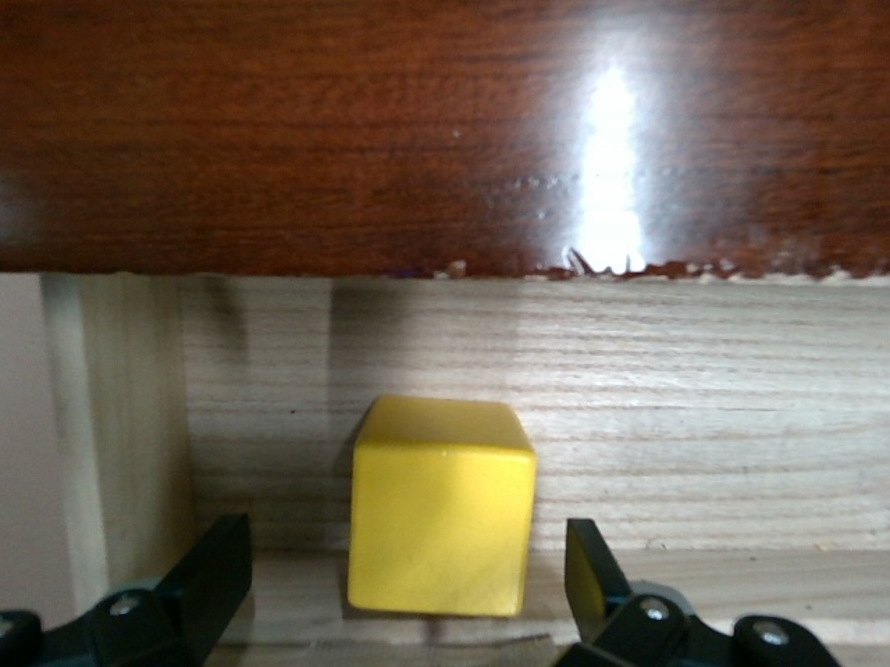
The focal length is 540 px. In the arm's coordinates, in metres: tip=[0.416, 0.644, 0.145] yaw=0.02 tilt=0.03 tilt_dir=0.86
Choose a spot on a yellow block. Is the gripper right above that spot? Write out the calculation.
Yellow block: at (442, 475)
Going straight down, the gripper lands at: (413, 531)
Gap right in the picture ≈ 0.008 m
Gap up in the picture ≈ 0.025 m
Picture right, in the arm's axes = (cos(yaw), sin(yaw)) = (cos(0.02), sin(0.02)) = (1.000, 0.020)
Picture up, in the arm's axes = (-sin(yaw), cos(yaw)) = (-0.020, 1.000)
Move = gap right × picture right + gap up × picture up = 0.008 × (1.000, 0.020) + 0.025 × (-0.020, 1.000) = (0.007, 0.025) m
New position = tip + move = (0.416, 0.644) + (0.007, 0.025) = (0.423, 0.669) m
Length of the move = √(0.007² + 0.025²) = 0.026 m
Lined up (within 0.02 m)? 0.026 ≥ 0.02, so no
